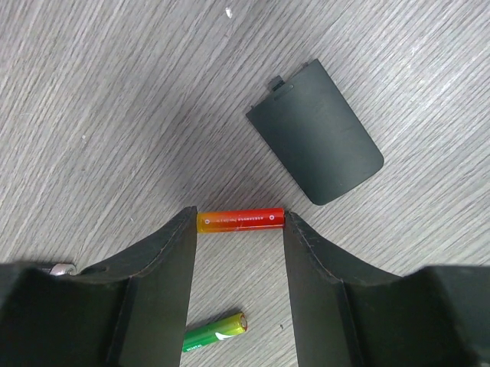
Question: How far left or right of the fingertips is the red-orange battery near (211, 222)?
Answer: Left by 14mm

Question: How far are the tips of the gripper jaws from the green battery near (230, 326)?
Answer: 65mm

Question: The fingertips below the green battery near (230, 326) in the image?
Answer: No

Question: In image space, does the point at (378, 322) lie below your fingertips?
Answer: Yes

